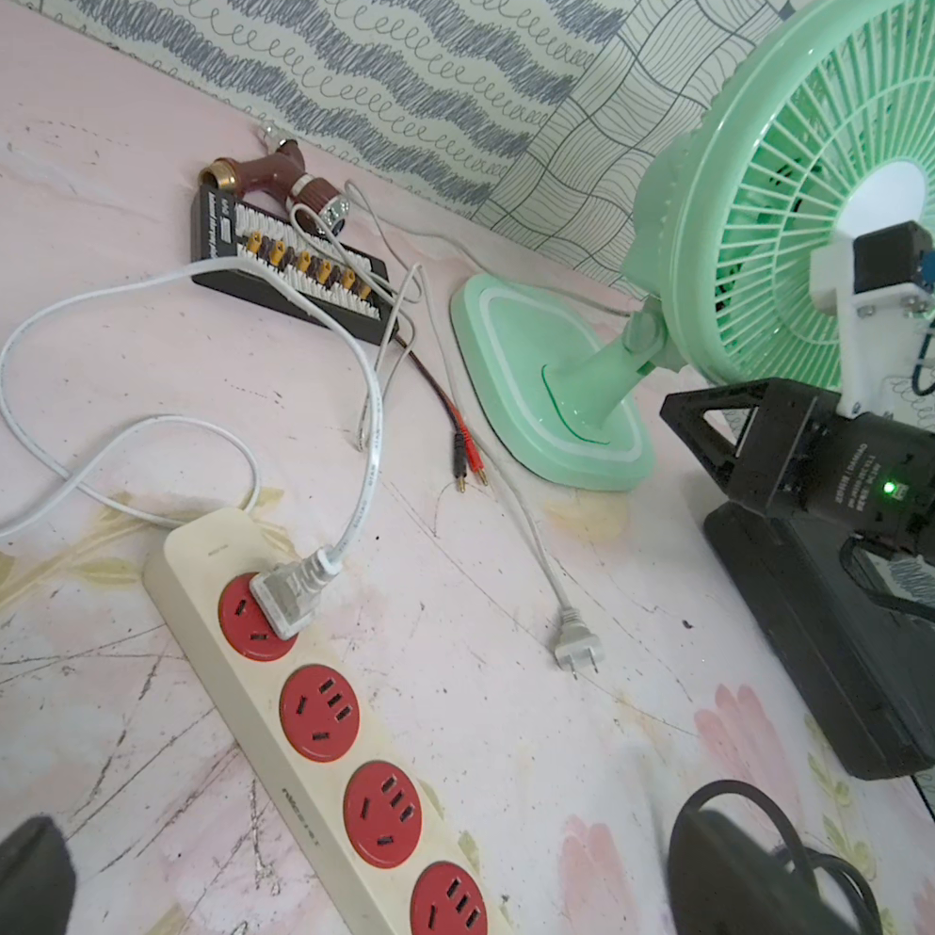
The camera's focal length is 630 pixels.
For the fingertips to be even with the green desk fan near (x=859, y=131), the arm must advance thirty centimetres.
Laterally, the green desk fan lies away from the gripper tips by twenty-five centimetres to the right.
